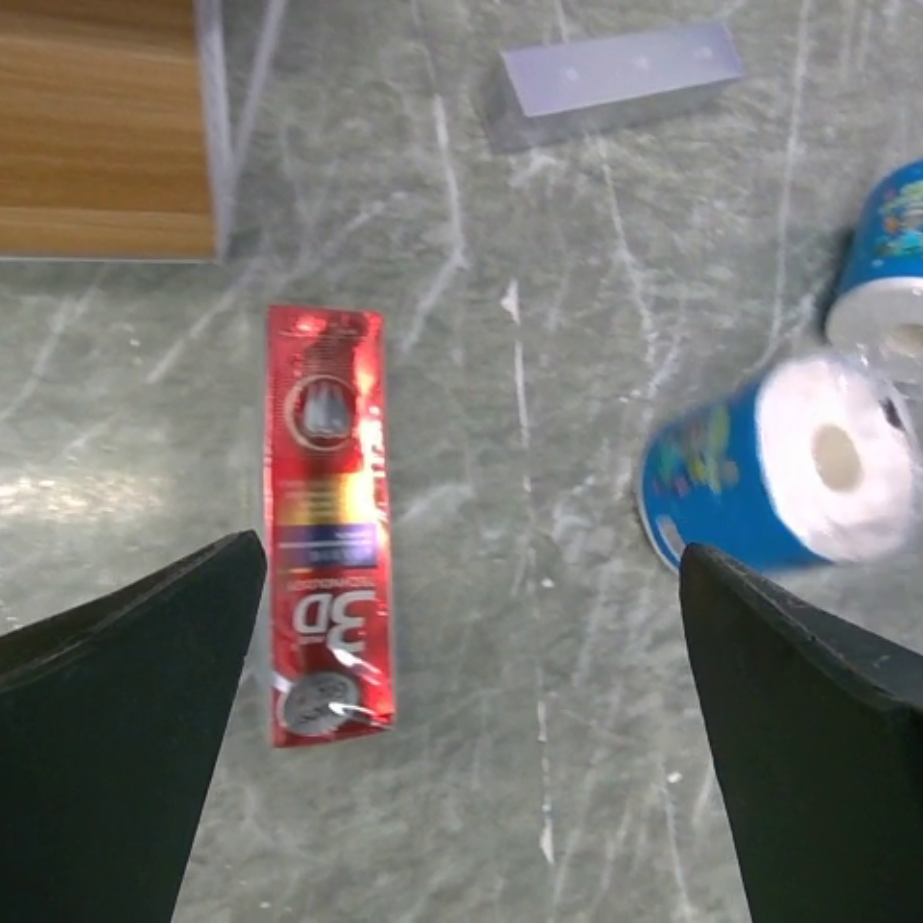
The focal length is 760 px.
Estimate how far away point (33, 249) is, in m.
0.331
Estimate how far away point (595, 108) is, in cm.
42.8
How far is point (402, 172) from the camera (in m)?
0.416
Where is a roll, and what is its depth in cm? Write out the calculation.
Position in the image: (793, 472)
Endpoints: (638, 479), (916, 449)
Span in the image = sqrt((916 - 638)**2 + (479 - 449)**2) = 280 px
Physical span ~ 14.9 cm
Distance from the camera = focal length * physical span / span in the image = 760 * 14.9 / 280 = 40.4 cm
